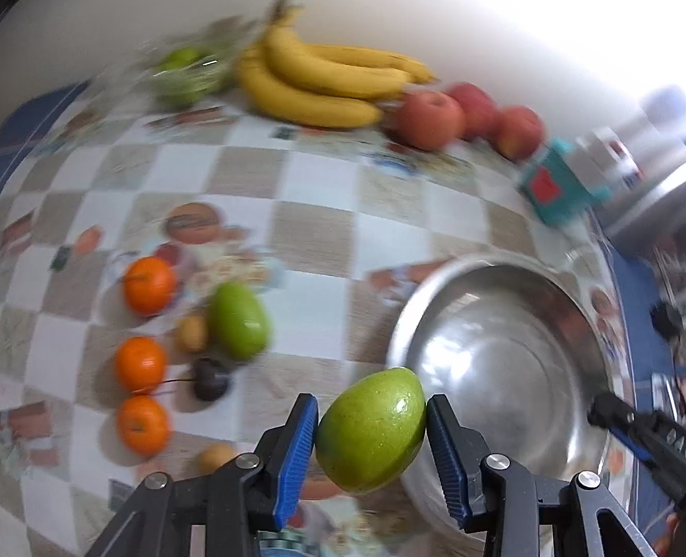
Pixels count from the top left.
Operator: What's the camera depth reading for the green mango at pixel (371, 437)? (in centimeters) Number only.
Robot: 9.1
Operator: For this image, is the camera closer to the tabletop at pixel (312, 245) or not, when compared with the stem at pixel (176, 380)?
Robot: no
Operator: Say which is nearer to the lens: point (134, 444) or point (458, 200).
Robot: point (134, 444)
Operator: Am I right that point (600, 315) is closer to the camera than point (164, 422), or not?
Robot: no
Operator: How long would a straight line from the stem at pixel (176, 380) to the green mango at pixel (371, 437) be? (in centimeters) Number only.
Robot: 13.0
